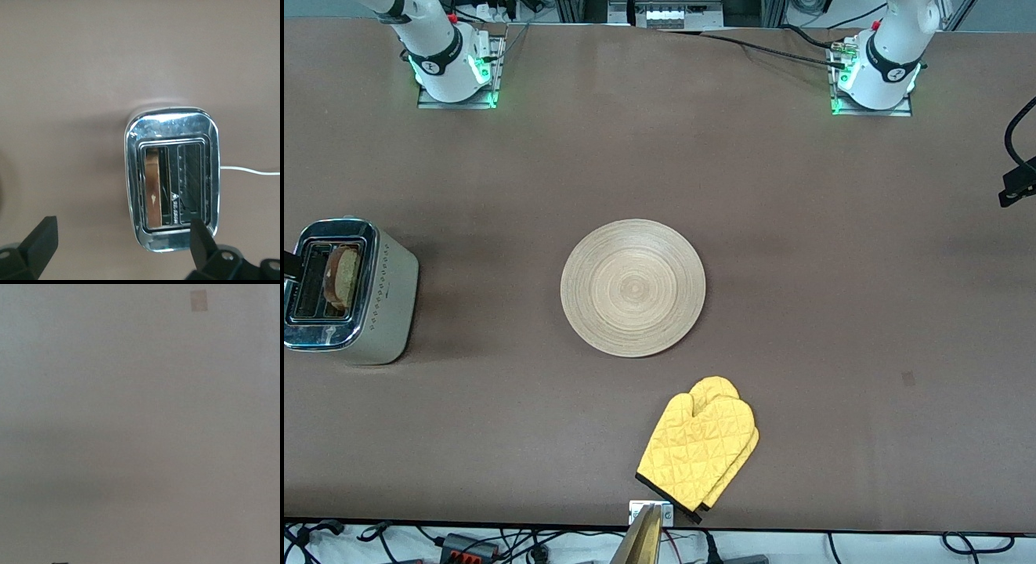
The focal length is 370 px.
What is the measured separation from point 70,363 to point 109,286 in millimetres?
125

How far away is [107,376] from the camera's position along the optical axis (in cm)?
55.9

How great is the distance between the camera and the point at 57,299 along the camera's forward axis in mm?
553

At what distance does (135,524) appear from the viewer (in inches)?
23.22

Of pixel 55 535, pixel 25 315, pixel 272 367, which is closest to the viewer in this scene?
pixel 272 367

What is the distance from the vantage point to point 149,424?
1.840 ft

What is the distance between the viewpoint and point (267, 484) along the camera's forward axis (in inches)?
21.59

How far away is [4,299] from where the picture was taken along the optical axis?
1.850 feet

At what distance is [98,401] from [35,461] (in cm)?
13.7

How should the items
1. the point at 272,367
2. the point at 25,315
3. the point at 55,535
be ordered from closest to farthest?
the point at 272,367 < the point at 25,315 < the point at 55,535

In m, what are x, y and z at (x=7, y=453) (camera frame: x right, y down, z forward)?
(-0.199, 0.046, 0.601)

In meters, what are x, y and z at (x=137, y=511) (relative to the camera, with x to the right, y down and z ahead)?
(-0.002, 0.138, 0.586)

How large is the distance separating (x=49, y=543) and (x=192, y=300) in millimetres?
442

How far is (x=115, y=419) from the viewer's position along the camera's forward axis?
56.7cm

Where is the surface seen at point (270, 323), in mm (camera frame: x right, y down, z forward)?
(190, -147, 512)

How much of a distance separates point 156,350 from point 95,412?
0.13 m

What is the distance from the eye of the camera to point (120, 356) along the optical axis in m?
0.55

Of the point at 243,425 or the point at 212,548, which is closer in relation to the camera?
the point at 243,425

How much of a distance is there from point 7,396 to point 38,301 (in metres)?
0.15

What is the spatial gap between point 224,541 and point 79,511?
9.31 inches

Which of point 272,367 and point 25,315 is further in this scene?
point 25,315

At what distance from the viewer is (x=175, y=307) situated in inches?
20.83

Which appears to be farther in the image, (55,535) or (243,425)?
(55,535)
